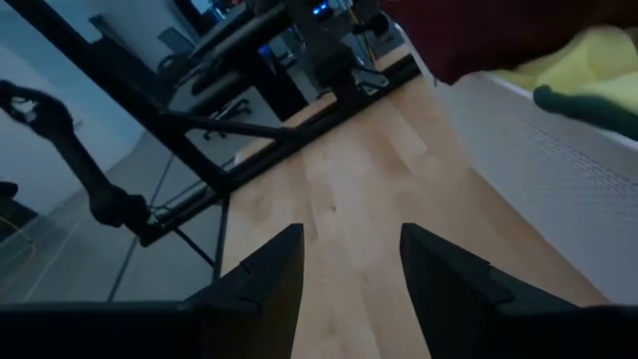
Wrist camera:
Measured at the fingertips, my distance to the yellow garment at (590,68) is 0.14 metres.
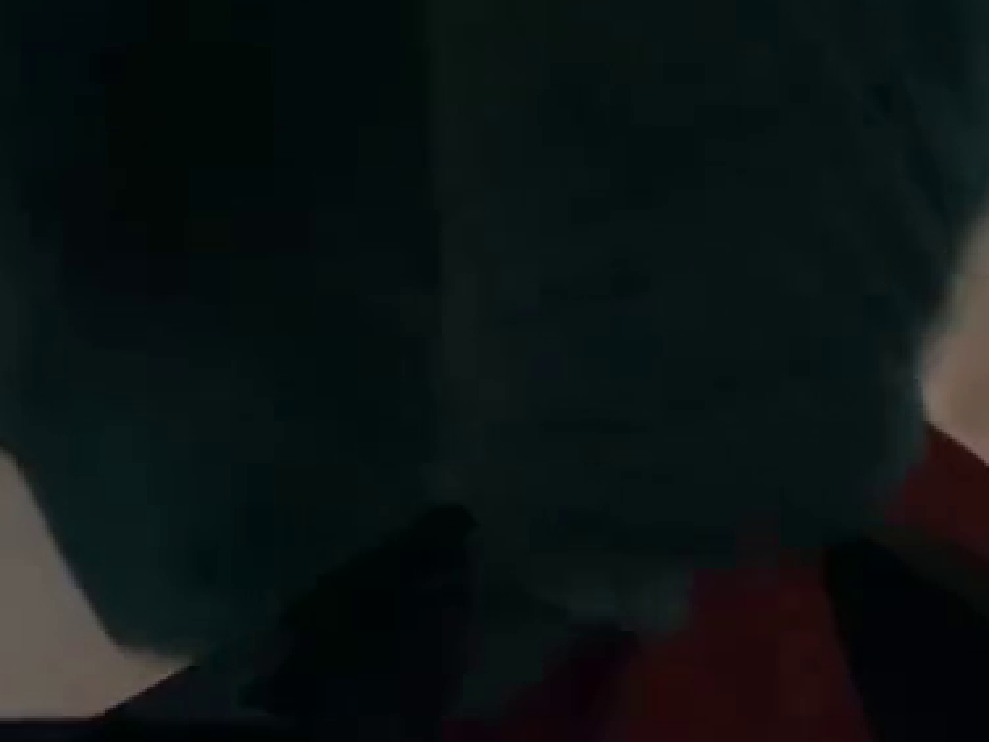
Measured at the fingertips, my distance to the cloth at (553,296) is 0.04 metres.
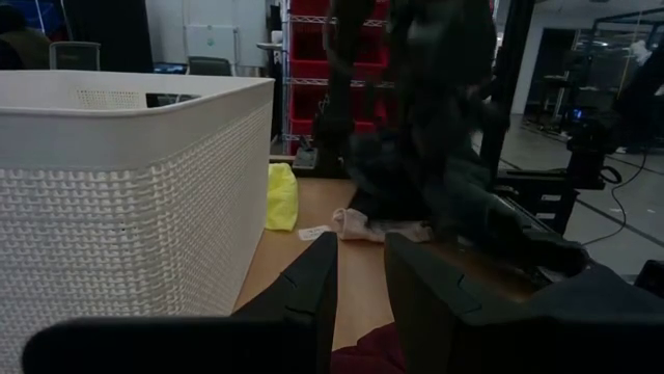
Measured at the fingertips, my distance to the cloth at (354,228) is 0.41 metres.
